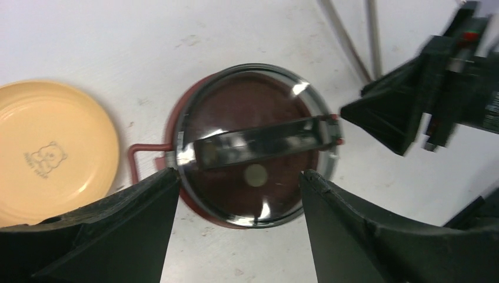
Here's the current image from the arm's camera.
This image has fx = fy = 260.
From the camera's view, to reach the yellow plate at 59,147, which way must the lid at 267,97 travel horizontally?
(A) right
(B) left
(B)
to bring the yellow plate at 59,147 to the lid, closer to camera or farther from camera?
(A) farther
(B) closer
(B)
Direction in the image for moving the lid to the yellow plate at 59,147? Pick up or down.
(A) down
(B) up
(A)
